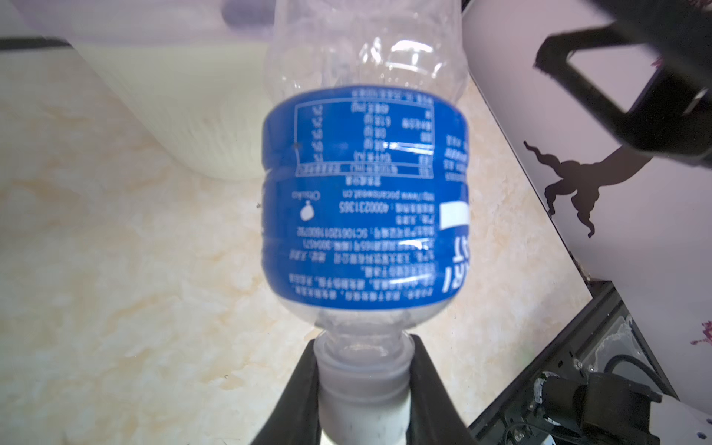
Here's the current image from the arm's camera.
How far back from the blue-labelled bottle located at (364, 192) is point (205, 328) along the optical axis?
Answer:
247 millimetres
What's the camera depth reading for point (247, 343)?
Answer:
318 millimetres
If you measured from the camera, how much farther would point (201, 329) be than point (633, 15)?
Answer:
236 millimetres
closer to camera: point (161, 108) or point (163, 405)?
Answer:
point (161, 108)
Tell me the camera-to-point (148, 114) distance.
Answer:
230 millimetres
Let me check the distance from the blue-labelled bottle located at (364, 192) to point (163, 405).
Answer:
371 millimetres
